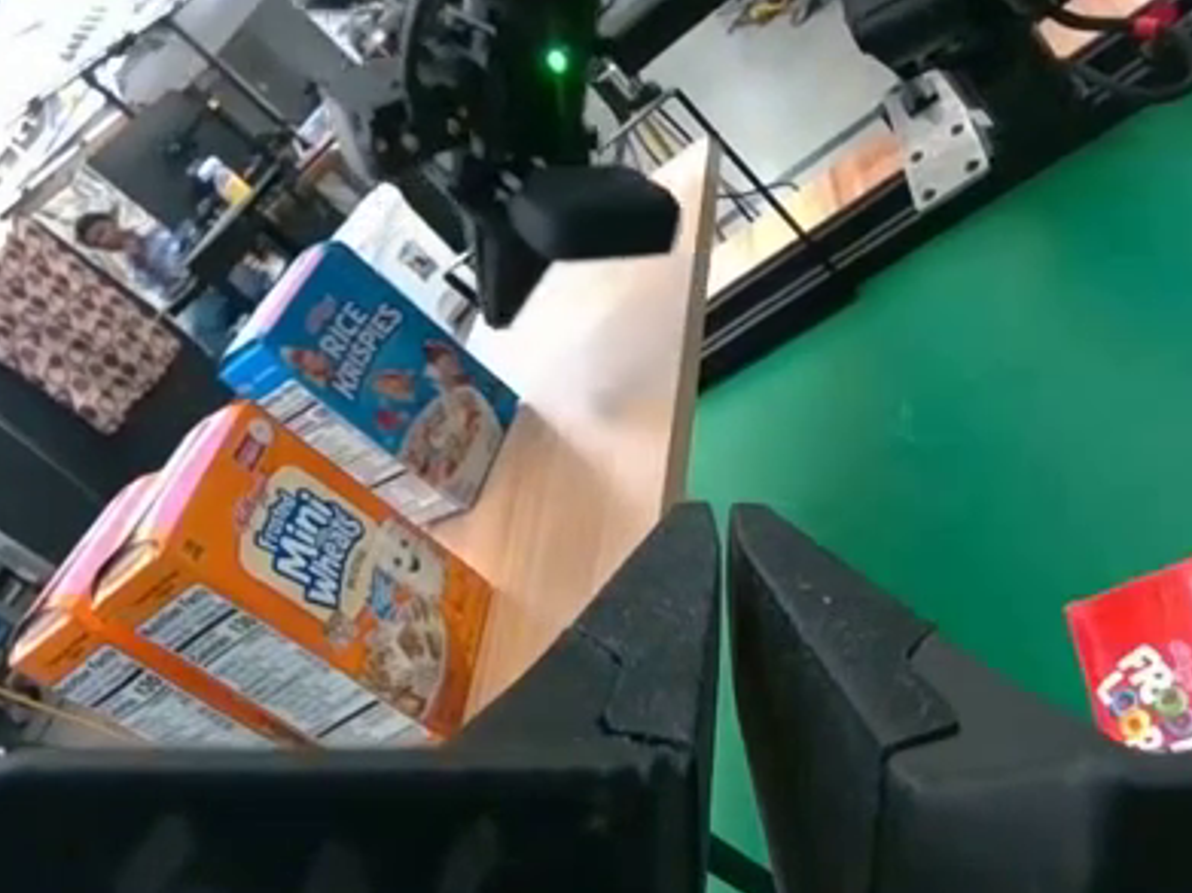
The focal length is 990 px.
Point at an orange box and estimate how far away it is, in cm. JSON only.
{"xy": [278, 580], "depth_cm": 31.3}
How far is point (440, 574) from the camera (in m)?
0.373
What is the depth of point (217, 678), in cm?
31.9
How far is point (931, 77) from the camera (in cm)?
70.7
